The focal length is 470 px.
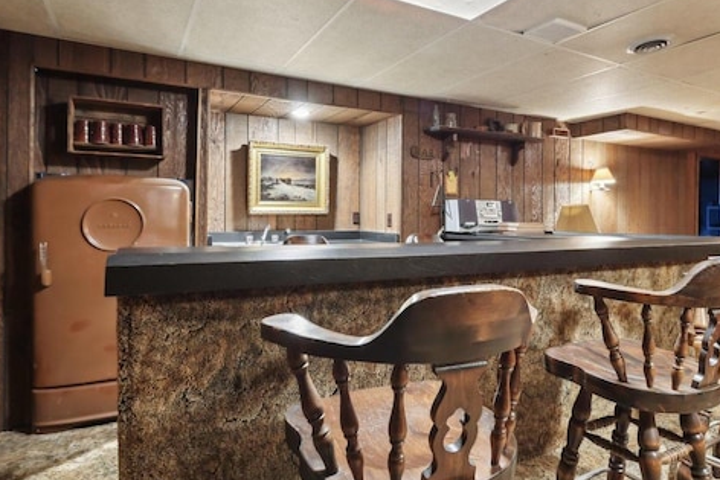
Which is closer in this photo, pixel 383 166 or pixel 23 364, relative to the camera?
pixel 23 364

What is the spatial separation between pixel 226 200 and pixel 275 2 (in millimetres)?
2277

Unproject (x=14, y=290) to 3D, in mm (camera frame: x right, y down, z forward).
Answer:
(-2007, 282, 2934)

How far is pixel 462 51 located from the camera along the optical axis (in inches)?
115

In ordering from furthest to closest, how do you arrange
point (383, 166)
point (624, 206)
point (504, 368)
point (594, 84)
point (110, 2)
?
point (624, 206) → point (383, 166) → point (594, 84) → point (110, 2) → point (504, 368)

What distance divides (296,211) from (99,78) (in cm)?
192

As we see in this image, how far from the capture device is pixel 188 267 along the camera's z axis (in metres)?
1.02

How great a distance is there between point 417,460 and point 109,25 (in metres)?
2.86

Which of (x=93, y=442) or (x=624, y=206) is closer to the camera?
(x=93, y=442)

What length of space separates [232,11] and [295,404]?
2.13m

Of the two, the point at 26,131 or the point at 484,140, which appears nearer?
the point at 26,131

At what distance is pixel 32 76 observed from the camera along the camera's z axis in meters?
2.90

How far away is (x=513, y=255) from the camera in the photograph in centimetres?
139

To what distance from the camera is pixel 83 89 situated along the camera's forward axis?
3.18 metres

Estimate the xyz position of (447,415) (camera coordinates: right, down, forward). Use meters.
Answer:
(0.15, 0.29, 0.80)

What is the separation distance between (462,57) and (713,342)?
2421mm

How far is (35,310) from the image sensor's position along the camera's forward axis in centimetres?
278

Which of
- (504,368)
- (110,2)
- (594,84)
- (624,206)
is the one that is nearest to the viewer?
(504,368)

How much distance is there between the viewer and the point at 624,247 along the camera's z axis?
5.59ft

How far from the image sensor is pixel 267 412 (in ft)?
4.18

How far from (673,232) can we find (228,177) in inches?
234

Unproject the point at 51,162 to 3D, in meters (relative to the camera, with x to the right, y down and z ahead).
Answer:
(-1.97, -0.51, 3.13)

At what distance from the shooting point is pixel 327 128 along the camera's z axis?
185 inches
